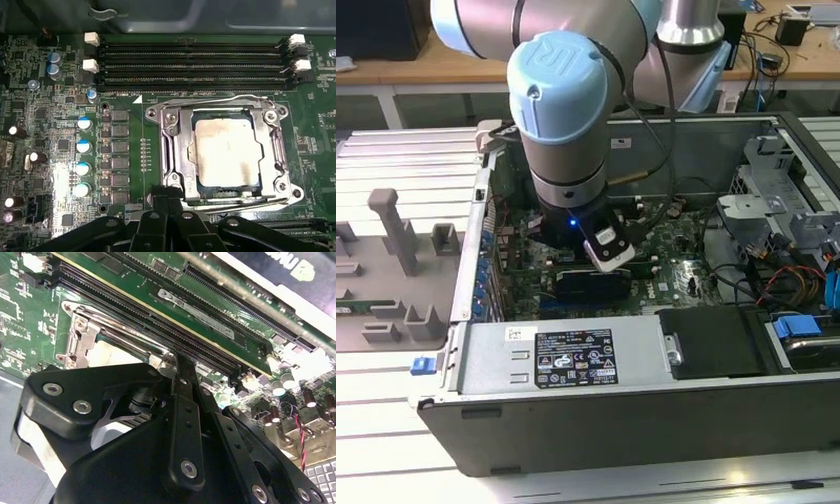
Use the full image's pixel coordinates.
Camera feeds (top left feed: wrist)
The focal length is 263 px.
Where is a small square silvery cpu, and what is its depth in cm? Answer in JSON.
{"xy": [228, 151], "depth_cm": 17.1}
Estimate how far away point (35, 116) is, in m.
0.18
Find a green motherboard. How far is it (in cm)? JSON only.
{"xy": [39, 128], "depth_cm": 17.6}
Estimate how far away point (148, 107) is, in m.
0.18
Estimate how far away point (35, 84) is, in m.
0.18
